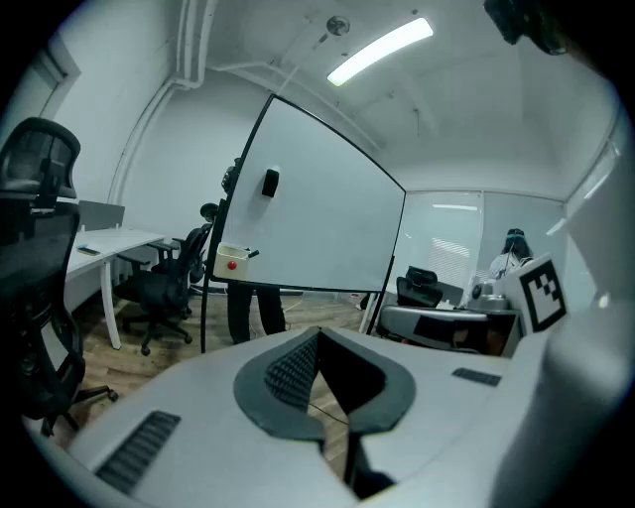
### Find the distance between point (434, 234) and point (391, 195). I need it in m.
1.70

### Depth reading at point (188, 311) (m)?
1.31

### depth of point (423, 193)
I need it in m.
2.22

